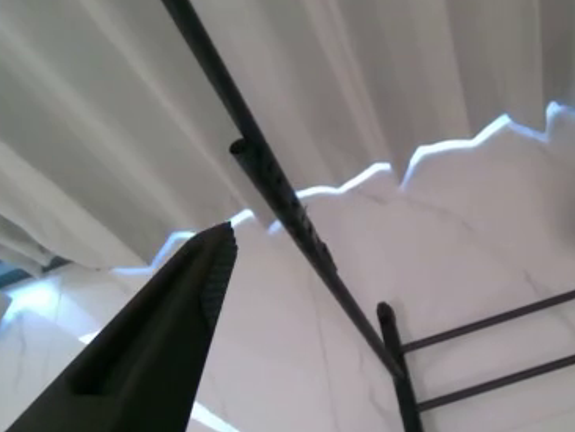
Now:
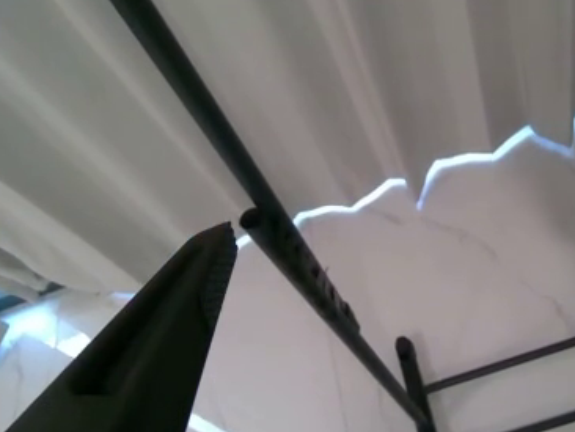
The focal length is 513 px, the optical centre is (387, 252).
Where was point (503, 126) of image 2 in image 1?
[482, 113]
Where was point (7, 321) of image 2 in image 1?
[11, 295]
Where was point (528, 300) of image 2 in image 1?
[500, 270]
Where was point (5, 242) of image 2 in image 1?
[13, 214]
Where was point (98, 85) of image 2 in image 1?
[106, 63]
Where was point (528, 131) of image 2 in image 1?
[506, 119]
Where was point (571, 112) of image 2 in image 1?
[543, 101]
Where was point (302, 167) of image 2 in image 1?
[293, 148]
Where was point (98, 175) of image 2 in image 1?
[103, 150]
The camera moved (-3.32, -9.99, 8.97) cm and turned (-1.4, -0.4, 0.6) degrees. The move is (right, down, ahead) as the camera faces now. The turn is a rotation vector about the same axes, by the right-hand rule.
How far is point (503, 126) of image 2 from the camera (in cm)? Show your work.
Match in image 1: (482, 113)
Lens distortion: small
Corrected for the turn = (482, 113) rotated by (1.4, 0.4, -0.6) degrees = (485, 98)
Shift in y = 98 - 126 = -28 px
Pixels from centre = 98 - 252 = -154 px
Depth = (focal length × move down - pixels from centre × move ahead) / shift = (513 × (-9.99) - (-154) × 8.97) / (-28) = (-5124.87 - (-1381.38)) / (-28) = -3743.49 / (-28) = 133.7 cm
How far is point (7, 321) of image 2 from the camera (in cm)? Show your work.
Match in image 1: (11, 295)
Lens distortion: small
Corrected for the turn = (11, 295) rotated by (1.4, 0.4, -0.6) degrees = (18, 286)
Shift in y = 286 - 321 = -35 px
Pixels from centre = 286 - 252 = 34 px
Depth = (focal length × move down - pixels from centre × move ahead) / shift = (513 × (-9.99) - 34 × 8.97) / (-35) = (-5124.87 - 304.98) / (-35) = -5429.85 / (-35) = 155.1 cm
